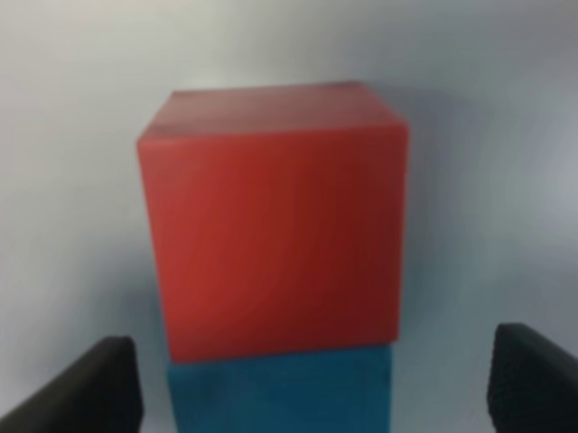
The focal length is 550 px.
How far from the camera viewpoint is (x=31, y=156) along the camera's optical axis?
12.7 centimetres

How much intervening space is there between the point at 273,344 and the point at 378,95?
0.063 m

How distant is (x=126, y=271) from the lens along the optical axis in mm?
140

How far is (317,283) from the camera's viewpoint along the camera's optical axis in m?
0.093

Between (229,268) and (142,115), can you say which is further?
(142,115)

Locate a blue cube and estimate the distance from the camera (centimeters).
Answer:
(281,392), 9.9 centimeters

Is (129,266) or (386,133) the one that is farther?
(129,266)

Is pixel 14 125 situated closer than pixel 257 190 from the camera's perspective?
No

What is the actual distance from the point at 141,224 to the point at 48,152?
0.026 meters

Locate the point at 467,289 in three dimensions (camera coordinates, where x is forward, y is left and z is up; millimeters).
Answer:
(151, -48, -20)

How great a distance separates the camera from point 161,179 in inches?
3.29

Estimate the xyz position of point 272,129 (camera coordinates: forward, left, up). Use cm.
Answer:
(8.4, 0.3, 1.3)

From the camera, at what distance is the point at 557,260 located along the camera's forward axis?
150 millimetres

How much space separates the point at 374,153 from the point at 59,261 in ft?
0.296

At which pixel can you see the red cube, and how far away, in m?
(272, 217), 0.088 m

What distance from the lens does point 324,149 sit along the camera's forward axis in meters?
0.085

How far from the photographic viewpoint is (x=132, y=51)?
119mm

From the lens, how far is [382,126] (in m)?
0.084
